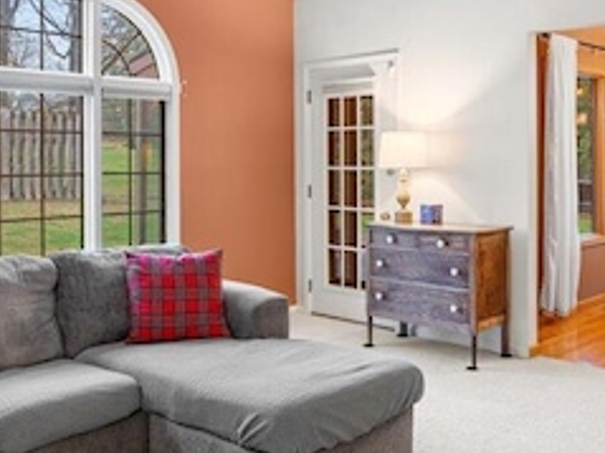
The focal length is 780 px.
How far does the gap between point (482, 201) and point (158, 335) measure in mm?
2599

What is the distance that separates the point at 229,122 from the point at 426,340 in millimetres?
2211

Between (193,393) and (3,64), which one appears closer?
(193,393)

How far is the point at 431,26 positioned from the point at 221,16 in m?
1.62

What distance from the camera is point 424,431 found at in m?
3.85

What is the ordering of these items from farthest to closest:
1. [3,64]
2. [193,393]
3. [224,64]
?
[224,64] → [3,64] → [193,393]

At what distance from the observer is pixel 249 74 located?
6.17 m

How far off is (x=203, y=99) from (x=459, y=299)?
2.41 meters

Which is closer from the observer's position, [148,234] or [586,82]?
[148,234]

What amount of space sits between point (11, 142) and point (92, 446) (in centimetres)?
257

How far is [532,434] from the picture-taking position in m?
3.77

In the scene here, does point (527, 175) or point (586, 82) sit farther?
point (586, 82)

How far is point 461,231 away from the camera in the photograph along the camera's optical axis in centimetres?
490

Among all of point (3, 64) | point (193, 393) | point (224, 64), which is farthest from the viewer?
point (224, 64)

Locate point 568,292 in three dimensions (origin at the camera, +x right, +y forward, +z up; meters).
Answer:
(2.15, 6.25, -0.52)

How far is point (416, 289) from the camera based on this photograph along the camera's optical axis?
523cm

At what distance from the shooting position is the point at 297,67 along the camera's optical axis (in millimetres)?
6498

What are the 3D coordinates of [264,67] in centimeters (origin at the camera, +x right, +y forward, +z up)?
(-29, 628, 130)

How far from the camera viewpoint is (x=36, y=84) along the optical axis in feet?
16.7

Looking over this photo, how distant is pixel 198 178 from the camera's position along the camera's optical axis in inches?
231

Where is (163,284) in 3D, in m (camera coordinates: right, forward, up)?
(-0.65, 3.82, -0.27)

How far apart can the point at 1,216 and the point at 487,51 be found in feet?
10.9

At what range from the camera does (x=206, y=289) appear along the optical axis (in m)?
3.88
